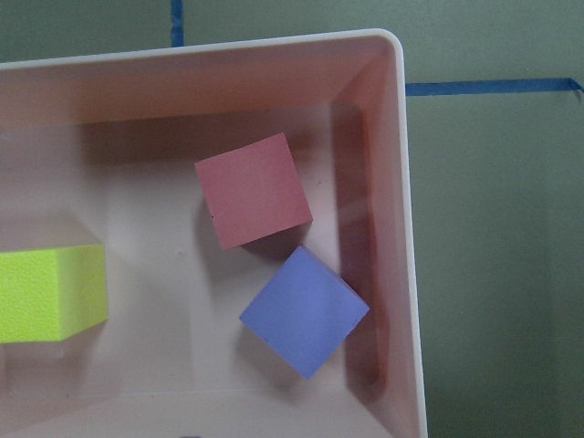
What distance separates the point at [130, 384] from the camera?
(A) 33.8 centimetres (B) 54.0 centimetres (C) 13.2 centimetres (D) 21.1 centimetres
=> (A) 33.8 centimetres
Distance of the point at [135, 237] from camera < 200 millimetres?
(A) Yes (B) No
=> (B) No
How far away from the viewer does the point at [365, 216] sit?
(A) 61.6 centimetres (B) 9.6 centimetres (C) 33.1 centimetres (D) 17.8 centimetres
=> (C) 33.1 centimetres
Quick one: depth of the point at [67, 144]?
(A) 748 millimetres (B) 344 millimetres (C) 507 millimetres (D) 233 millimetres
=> (B) 344 millimetres
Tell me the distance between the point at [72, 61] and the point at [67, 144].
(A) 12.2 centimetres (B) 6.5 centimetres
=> (A) 12.2 centimetres
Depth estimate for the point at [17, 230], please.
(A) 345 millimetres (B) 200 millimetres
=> (A) 345 millimetres
